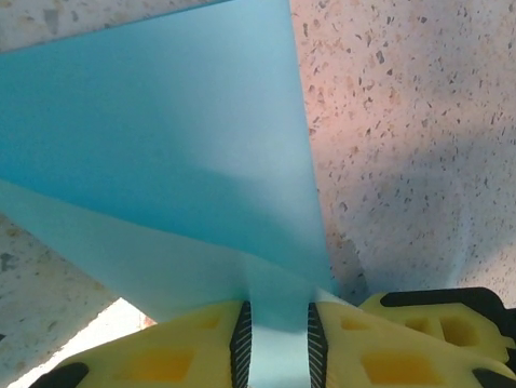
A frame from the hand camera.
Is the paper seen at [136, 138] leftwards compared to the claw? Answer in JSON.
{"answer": true}
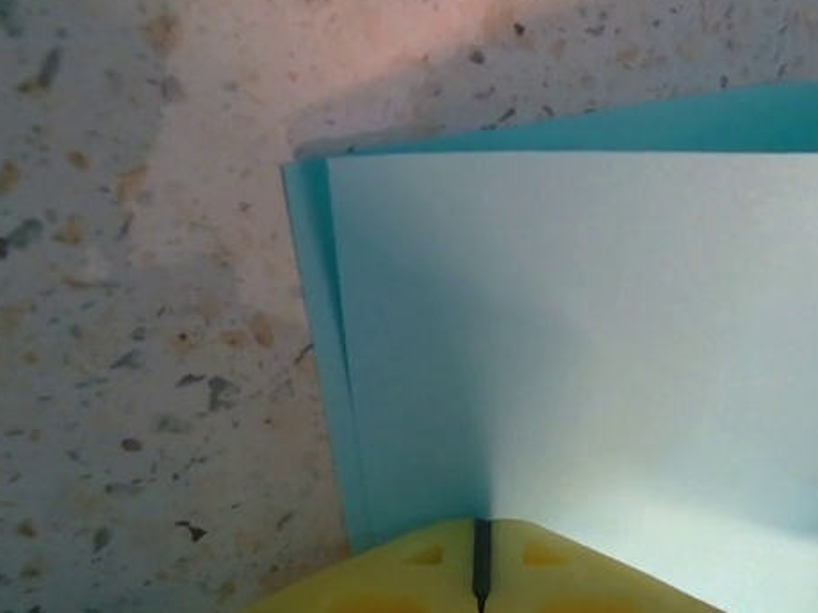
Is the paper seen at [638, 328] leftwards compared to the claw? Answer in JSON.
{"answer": false}
